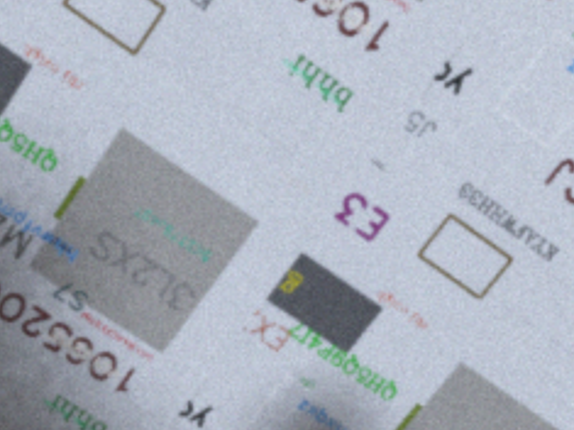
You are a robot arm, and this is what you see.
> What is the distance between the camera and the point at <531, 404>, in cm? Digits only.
22.3
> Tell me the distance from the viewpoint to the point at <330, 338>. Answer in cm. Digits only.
21.5
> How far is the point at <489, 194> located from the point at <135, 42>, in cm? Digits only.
8.2
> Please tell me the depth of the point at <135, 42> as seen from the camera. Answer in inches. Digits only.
7.7
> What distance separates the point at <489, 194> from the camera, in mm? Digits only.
211
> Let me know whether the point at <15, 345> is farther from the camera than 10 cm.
yes
